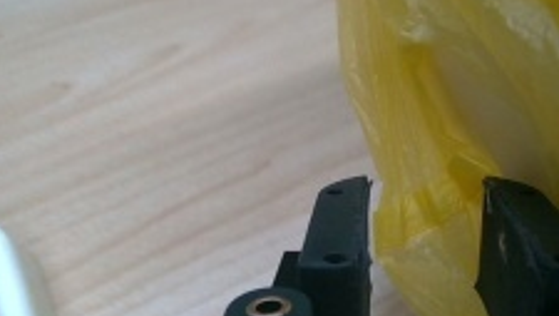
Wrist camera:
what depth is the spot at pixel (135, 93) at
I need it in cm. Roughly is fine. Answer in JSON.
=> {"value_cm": 24}
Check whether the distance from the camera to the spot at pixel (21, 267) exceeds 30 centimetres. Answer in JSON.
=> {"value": false}
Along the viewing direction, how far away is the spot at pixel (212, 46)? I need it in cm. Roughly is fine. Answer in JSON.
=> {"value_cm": 26}
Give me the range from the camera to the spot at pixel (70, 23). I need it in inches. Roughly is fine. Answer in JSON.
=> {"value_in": 11}
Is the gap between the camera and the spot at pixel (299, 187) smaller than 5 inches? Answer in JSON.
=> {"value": false}
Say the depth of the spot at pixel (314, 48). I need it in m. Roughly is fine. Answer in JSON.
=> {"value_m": 0.25}
